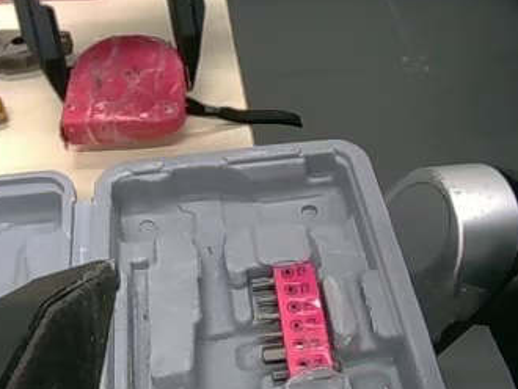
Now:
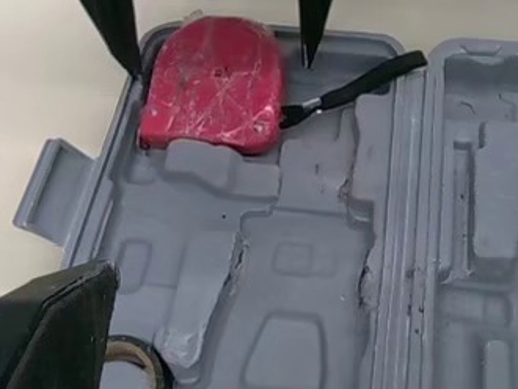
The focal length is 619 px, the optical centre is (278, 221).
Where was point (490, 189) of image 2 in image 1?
[162, 305]
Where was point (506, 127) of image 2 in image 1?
[176, 239]
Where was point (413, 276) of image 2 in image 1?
out of view
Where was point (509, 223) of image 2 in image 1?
[183, 335]
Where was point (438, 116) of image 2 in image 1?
[105, 243]
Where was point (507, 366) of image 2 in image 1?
out of view
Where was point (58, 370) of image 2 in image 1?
on the gripper
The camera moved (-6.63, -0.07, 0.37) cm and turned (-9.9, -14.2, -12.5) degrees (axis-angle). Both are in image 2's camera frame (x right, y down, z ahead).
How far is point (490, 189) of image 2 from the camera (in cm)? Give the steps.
In image 1: (162, 305)
Lens distortion: small
Without the rotation = (162, 305) rotated by (9.9, 14.2, 12.5) degrees = (313, 187)
Disparity in x = 313 - 490 = -177 px
Pixels from centre = 313 - 278 = 35 px
Depth = (focal length * move right - pixels from centre * move ahead) / disparity = (619 * (-6.63) - 35 * 0.37) / (-177) = (-4103.97 - 12.95) / (-177) = -4116.92 / (-177) = 23.3 cm
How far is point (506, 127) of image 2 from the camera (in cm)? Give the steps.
In image 1: (176, 239)
Lens distortion: small
Without the rotation = (176, 239) rotated by (9.9, 14.2, 12.5) degrees = (340, 126)
Disparity in x = 340 - 506 = -166 px
Pixels from centre = 340 - 278 = 62 px
Depth = (focal length * move right - pixels from centre * move ahead) / disparity = (619 * (-6.63) - 62 * 0.37) / (-166) = (-4103.97 - 22.94) / (-166) = -4126.91 / (-166) = 24.9 cm
